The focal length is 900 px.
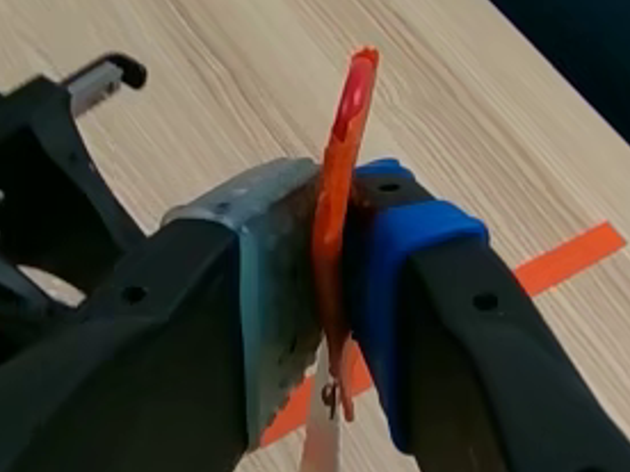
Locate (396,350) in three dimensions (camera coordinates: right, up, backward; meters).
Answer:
(0.010, -0.013, -0.107)

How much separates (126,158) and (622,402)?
0.301 meters

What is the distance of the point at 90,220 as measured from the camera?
264 millimetres

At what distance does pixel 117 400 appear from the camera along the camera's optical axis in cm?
8.0

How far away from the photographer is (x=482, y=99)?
587 millimetres

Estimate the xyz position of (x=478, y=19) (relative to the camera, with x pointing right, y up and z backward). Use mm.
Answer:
(119, 158, -633)

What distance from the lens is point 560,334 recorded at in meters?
0.489

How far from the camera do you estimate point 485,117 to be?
576mm

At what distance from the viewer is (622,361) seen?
485 millimetres

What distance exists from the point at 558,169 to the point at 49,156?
380 millimetres

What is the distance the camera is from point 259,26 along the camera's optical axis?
0.589 m

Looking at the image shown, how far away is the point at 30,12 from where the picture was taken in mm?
560

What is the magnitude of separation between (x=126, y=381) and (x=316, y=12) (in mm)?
552

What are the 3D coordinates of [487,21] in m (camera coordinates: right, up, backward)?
(0.126, 0.157, -0.635)

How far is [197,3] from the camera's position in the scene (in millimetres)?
593

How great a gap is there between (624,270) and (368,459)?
0.665 ft
